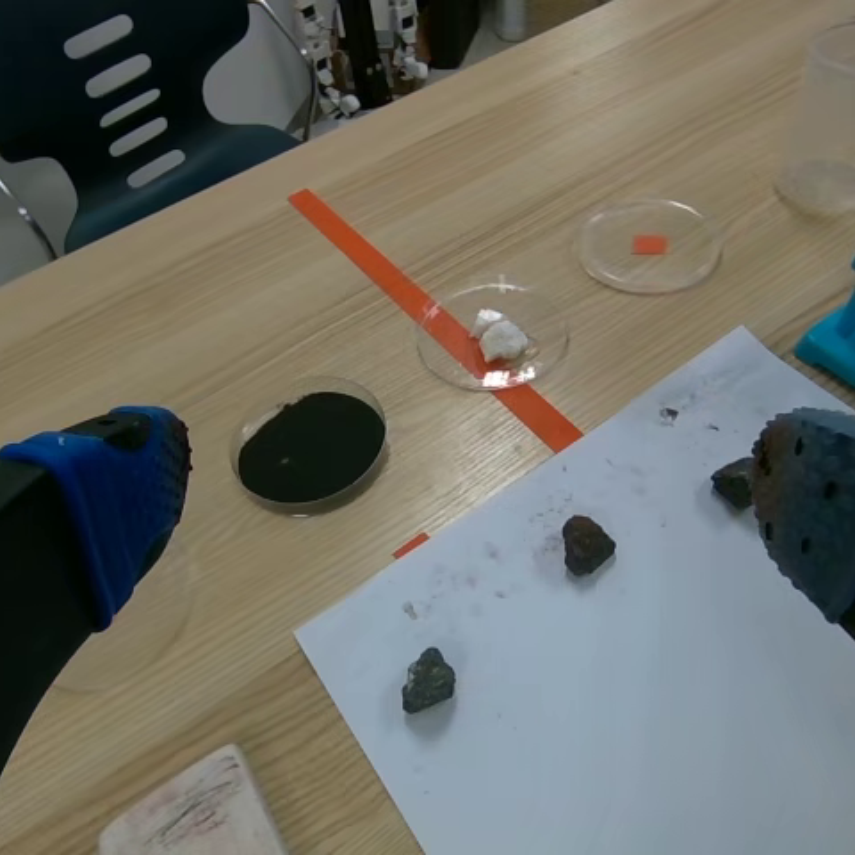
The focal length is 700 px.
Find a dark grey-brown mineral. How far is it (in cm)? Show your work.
Position in the image: (428, 686)
Edges: (403, 691), (449, 668)
Span in the image = √((449 - 403)² + (691 - 668)²) = 51 px
Real span ≈ 2.2 cm
Depth = focal length · real span / span in the image = 700 · 2.2 / 51 = 30.2 cm
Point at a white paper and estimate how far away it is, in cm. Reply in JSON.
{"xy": [665, 702], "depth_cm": 28.9}
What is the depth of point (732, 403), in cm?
37.4
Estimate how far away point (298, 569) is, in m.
0.350
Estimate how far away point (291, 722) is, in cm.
30.4
